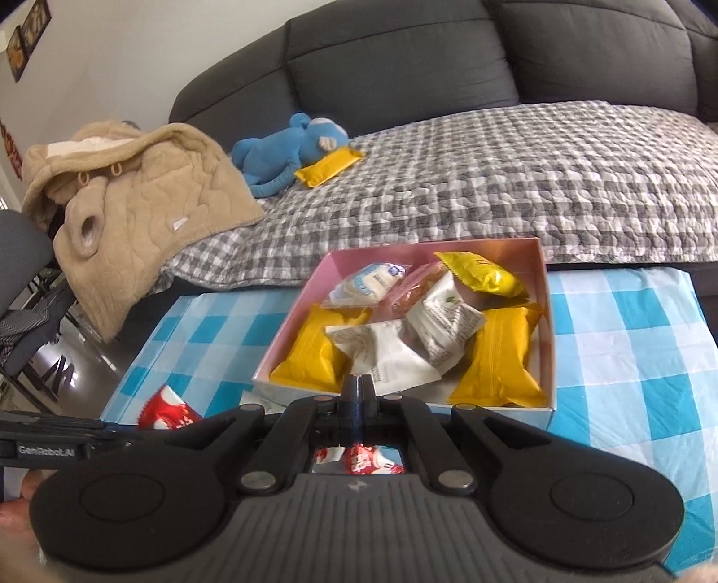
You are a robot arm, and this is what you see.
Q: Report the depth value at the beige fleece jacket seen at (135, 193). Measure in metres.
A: 0.698 m, roughly.
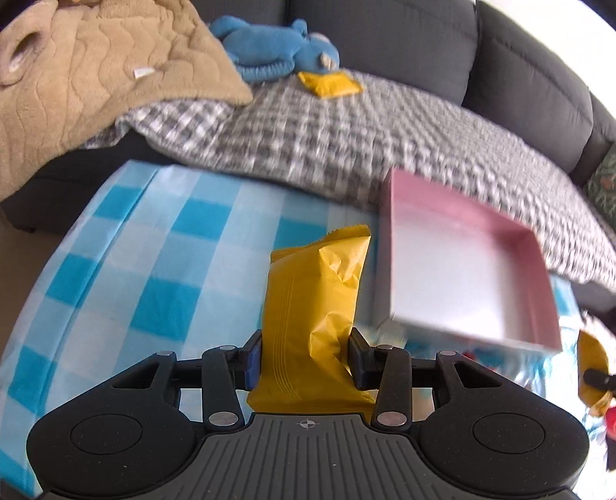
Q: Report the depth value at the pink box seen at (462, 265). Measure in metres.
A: 0.322 m, roughly.
